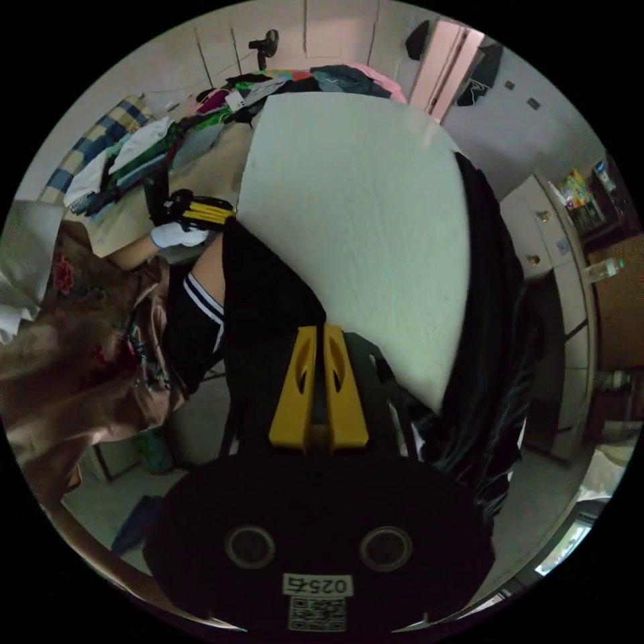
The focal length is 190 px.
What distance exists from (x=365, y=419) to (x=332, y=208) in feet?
0.784

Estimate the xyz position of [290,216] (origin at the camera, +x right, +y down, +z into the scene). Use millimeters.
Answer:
(-42, -139, 211)

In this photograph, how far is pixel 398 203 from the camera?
0.721 feet

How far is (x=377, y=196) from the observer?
0.220m

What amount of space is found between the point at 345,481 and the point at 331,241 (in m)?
0.220

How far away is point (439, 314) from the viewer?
203 millimetres

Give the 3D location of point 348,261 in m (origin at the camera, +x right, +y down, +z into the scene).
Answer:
(0.028, -0.074, 0.207)

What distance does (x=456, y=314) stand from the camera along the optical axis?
0.667 feet

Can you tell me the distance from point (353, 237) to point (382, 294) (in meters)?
0.079

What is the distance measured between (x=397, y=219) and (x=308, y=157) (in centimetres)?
17.6

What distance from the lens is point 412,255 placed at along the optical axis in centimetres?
21.1

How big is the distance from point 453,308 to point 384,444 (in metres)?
0.216

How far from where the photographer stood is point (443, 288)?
207mm

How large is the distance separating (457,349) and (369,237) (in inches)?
6.94

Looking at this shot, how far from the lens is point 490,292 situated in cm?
20.9

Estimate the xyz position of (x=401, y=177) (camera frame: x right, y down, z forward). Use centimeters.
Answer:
(12.3, -23.6, 22.7)

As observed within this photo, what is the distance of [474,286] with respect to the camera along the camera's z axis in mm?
210

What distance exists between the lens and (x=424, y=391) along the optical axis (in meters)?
0.192
